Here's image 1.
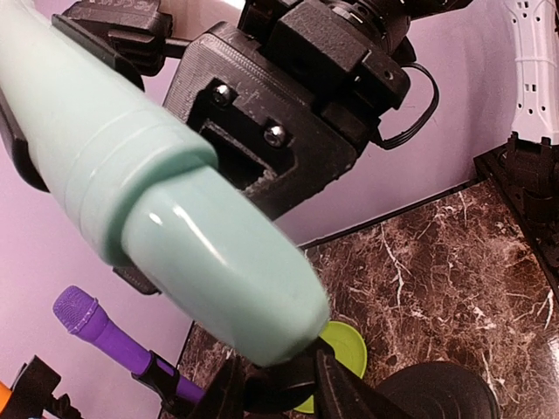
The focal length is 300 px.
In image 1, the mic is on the left.
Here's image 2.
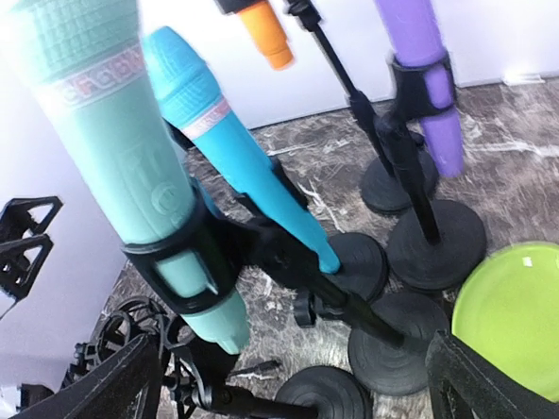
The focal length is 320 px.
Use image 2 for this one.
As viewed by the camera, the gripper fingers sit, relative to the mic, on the right.
